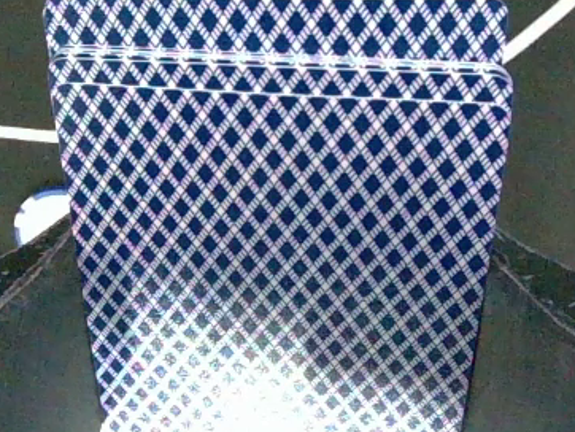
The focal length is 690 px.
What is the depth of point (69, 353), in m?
0.105
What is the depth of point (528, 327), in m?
0.084
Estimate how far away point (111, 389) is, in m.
0.116
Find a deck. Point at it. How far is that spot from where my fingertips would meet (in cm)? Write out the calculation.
Where the fingertips would meet: at (274, 205), depth ≈ 14.9 cm
Deck: at (281, 154), depth ≈ 9.6 cm
Ahead = object depth - fingertip depth = 9.6 - 14.9 = -5.3 cm
Right of the fingertips ≈ 0.1 cm
Down from the fingertips ≈ -1.3 cm
Distance = √(ahead² + right² + down²) = √((-5.3)² + 0.1² + (-1.3)²) = 5.5 cm
